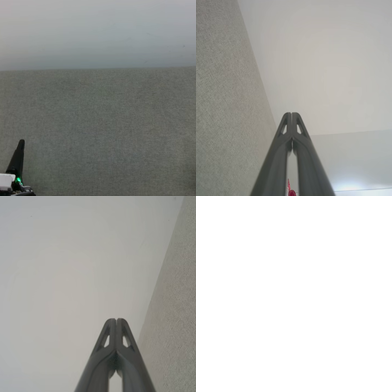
The point at x=84, y=295 has a depth from the camera of 0.682 m.
From the viewpoint of this photo, the point at x=42, y=279 is 0.655 m away.
The camera sees the point at x=146, y=257 at a depth of 0.604 m.
